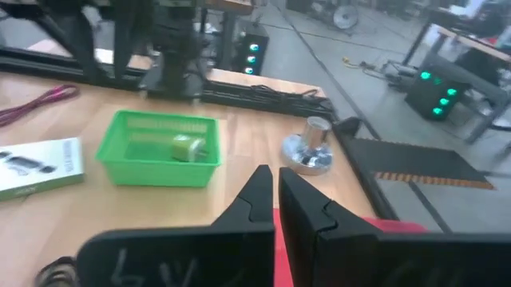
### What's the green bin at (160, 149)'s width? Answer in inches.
Approximately 6.0 in

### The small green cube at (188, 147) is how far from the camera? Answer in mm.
Approximately 389 mm

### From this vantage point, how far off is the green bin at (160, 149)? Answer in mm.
Approximately 418 mm

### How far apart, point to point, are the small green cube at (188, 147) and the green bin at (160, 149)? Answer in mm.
Approximately 60 mm

